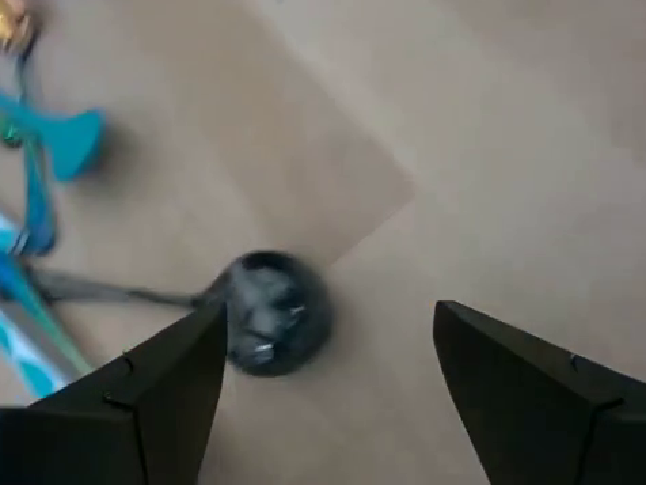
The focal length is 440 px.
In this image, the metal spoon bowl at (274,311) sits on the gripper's left.
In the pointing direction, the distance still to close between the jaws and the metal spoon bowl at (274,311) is 1.6 centimeters.
